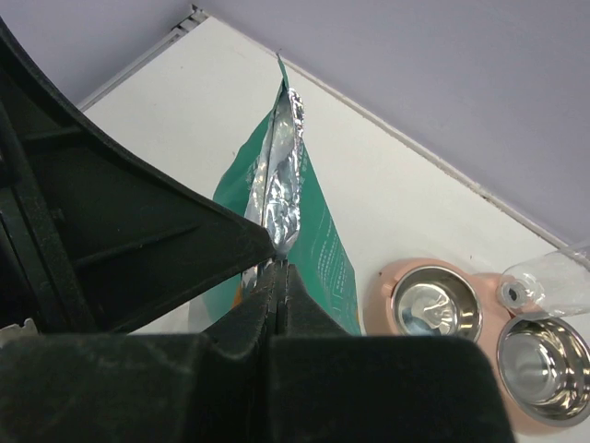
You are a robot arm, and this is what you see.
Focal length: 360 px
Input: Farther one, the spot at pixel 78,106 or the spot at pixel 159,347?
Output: Given the spot at pixel 78,106 and the spot at pixel 159,347, the farther one from the lens is the spot at pixel 78,106.
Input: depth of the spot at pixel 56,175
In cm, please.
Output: The estimated depth of the spot at pixel 56,175 from the camera is 10.9 cm.
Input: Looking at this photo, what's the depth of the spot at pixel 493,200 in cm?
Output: The distance from the camera to the spot at pixel 493,200 is 59.2 cm.
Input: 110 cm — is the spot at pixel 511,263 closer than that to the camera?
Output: Yes.
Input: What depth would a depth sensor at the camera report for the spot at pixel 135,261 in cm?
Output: From the viewpoint of this photo, the spot at pixel 135,261 is 12.1 cm away.
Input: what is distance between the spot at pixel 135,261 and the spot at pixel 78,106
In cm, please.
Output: The vector from the spot at pixel 135,261 to the spot at pixel 78,106 has a length of 58.0 cm.
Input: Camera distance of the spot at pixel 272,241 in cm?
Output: From the lens, the spot at pixel 272,241 is about 15.6 cm away.
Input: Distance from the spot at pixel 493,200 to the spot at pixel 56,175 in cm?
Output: The actual distance between the spot at pixel 56,175 and the spot at pixel 493,200 is close to 62.6 cm.
